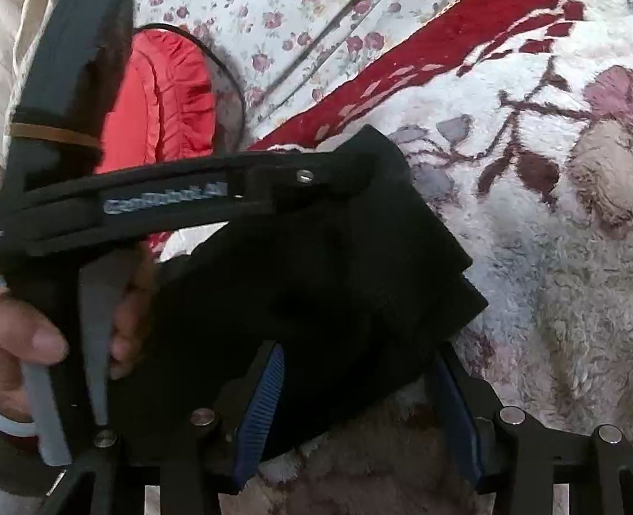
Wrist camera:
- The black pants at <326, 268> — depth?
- The depth is 144 millimetres.
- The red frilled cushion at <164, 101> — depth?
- The depth is 379 millimetres.
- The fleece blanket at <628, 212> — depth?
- The depth is 82 millimetres.
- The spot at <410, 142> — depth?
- The depth is 184 millimetres.
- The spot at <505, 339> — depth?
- The depth is 105 millimetres.
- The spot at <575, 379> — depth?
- The depth is 81 millimetres.
